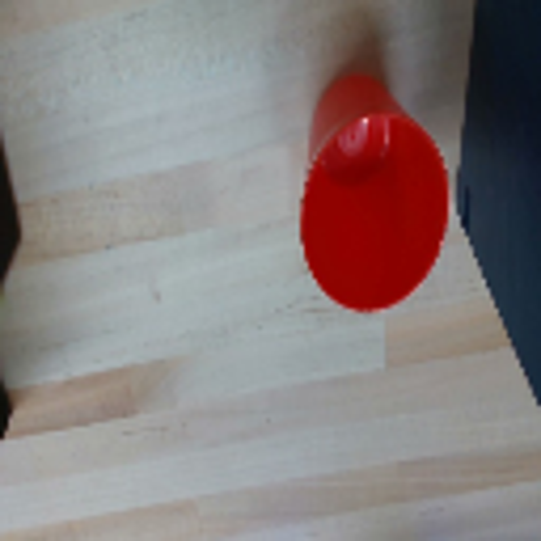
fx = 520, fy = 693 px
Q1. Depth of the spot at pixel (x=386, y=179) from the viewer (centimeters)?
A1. 32.3 centimetres.

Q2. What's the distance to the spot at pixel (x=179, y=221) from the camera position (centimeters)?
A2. 34.4 centimetres.

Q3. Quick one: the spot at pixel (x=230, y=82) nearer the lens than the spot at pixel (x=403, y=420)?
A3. Yes.

